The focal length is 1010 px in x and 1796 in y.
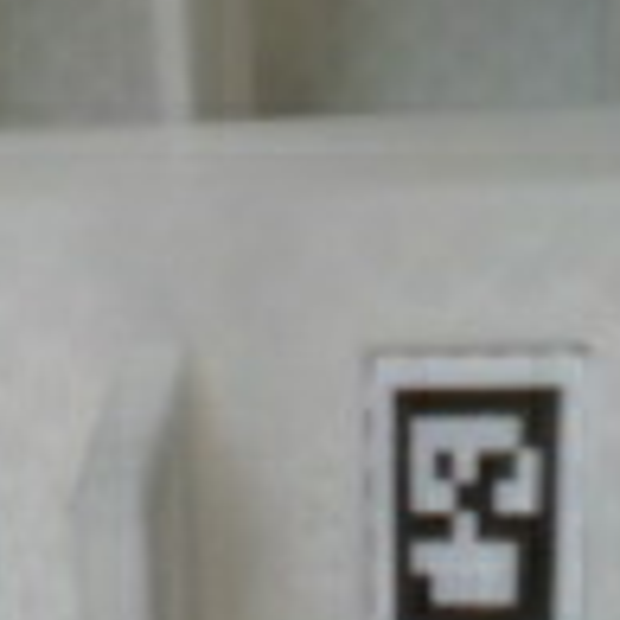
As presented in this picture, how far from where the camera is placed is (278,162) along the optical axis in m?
0.11

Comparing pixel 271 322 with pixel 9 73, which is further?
pixel 9 73

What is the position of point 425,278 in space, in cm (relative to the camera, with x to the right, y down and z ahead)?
(1.3, -0.2, 11.3)

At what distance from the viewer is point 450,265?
11.2 centimetres

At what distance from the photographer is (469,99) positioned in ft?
0.54

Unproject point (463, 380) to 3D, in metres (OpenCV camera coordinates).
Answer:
(0.018, 0.005, 0.116)

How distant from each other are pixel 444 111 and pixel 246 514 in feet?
0.20

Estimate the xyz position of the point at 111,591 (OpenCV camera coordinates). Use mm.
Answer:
(-20, 16, 107)

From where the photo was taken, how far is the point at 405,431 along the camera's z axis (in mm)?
119

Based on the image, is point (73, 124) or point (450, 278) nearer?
point (450, 278)

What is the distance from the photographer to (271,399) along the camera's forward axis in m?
0.12

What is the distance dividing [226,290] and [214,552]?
0.067ft

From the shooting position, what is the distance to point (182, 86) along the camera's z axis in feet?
0.41

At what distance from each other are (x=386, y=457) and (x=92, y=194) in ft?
0.12

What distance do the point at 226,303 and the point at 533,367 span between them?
35mm

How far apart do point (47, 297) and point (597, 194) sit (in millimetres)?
63

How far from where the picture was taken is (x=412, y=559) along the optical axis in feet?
0.41

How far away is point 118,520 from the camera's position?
106 millimetres

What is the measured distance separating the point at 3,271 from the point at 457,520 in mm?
55

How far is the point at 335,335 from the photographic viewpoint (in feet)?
0.38

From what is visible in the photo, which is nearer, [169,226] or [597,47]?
[169,226]
